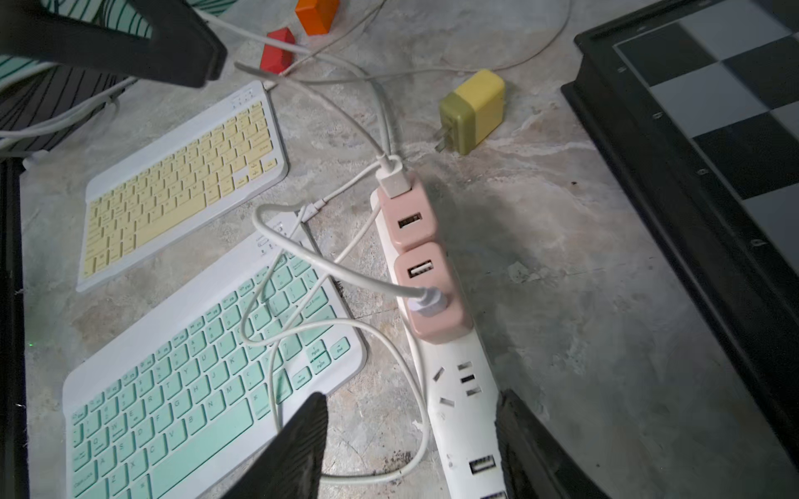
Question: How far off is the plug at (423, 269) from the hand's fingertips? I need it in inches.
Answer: approximately 2.2 inches

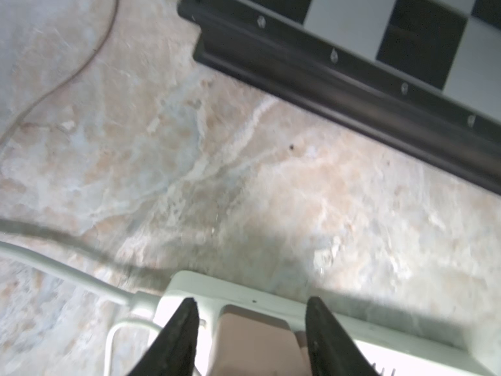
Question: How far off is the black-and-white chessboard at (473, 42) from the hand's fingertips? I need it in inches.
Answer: approximately 6.7 inches

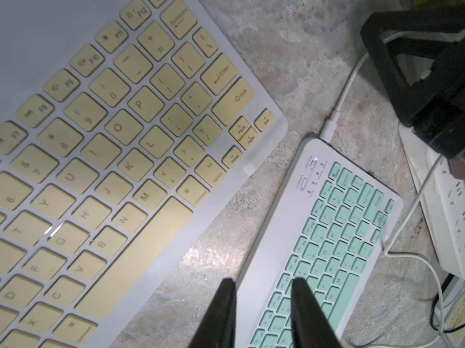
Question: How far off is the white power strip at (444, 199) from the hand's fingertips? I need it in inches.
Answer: approximately 9.3 inches

